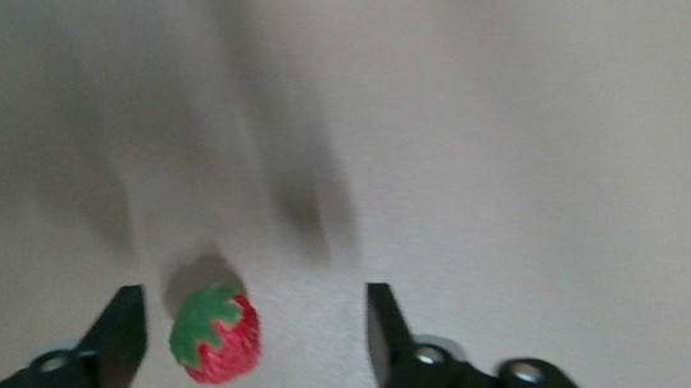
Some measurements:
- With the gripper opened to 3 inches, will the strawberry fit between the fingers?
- yep
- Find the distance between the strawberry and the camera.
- roughly 6.6 inches
